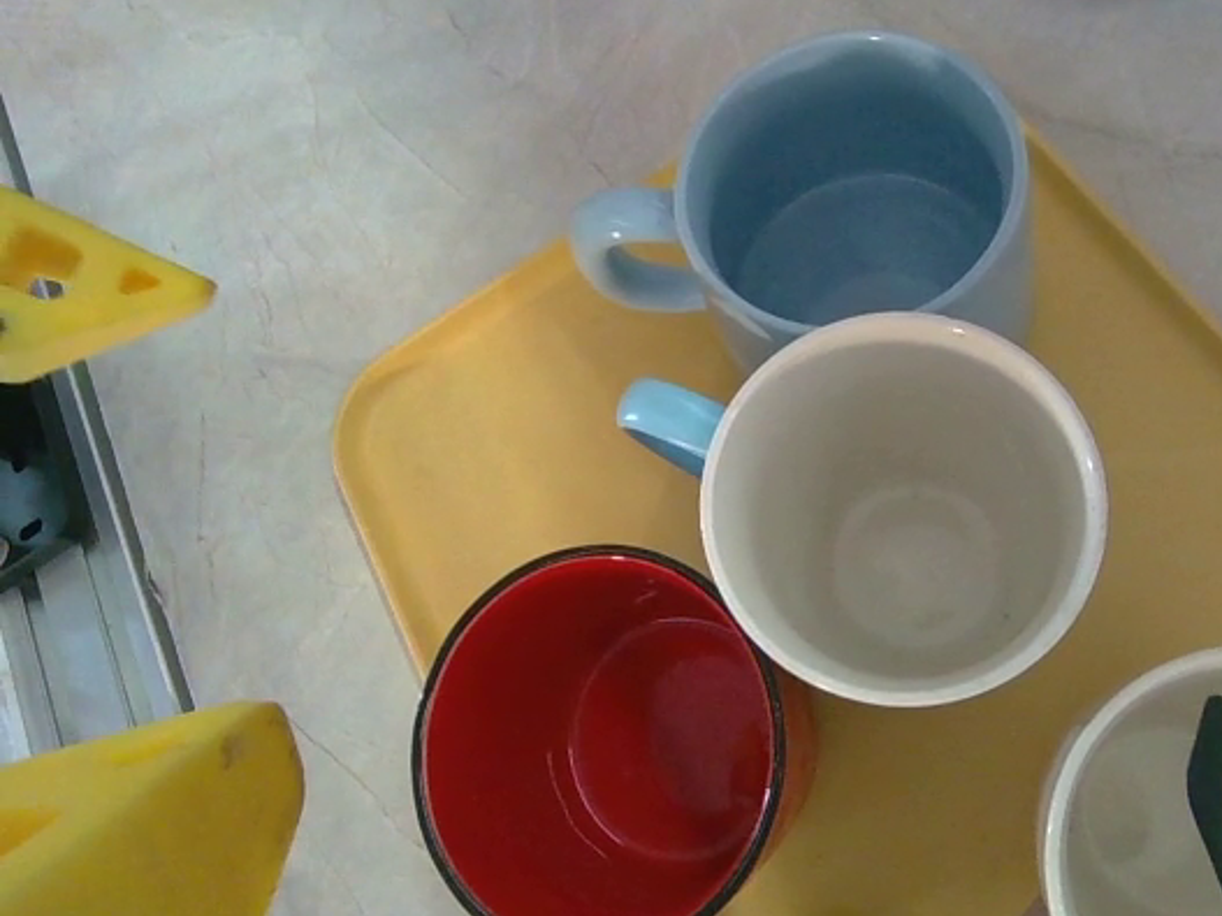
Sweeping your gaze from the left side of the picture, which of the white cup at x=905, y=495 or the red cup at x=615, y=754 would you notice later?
The white cup
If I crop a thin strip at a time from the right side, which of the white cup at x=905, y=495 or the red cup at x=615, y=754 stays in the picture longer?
The red cup
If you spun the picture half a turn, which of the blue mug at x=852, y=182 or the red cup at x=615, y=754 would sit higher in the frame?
The red cup
